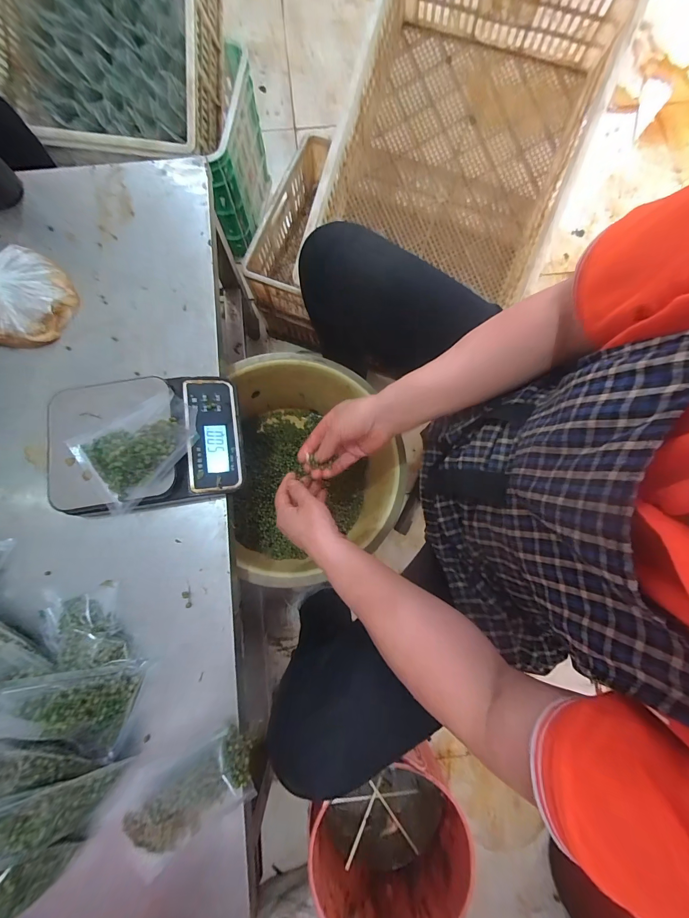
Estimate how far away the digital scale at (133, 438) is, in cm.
41.6
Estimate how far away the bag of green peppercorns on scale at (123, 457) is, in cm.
36.9
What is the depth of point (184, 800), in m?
0.341
